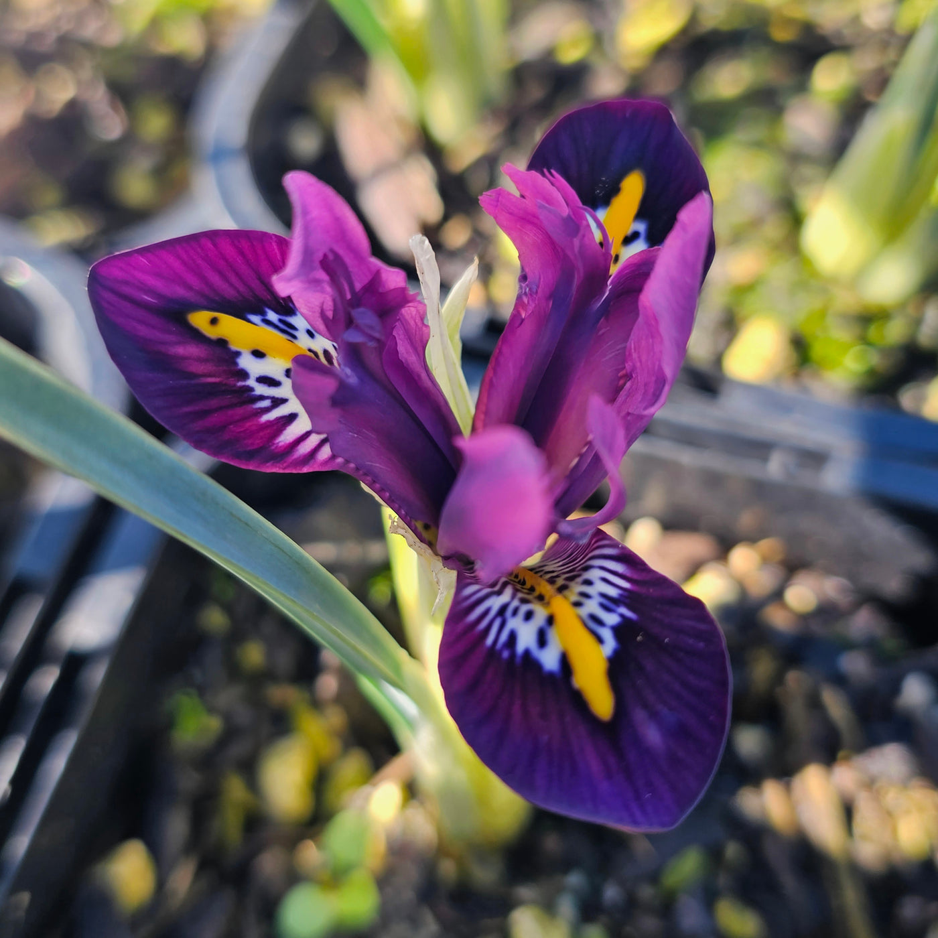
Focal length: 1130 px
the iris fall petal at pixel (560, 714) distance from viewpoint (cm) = 8.6
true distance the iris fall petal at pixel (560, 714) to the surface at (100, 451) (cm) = 3.9
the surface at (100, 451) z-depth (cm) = 7.3
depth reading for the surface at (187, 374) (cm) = 9.7
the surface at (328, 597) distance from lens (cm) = 8.4
